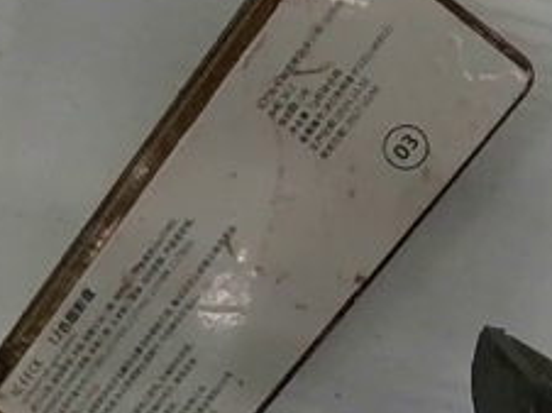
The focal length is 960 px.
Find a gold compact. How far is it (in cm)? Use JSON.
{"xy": [257, 226], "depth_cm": 18.6}
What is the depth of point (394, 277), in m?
0.196
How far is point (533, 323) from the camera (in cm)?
19.4
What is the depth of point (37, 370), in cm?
20.0
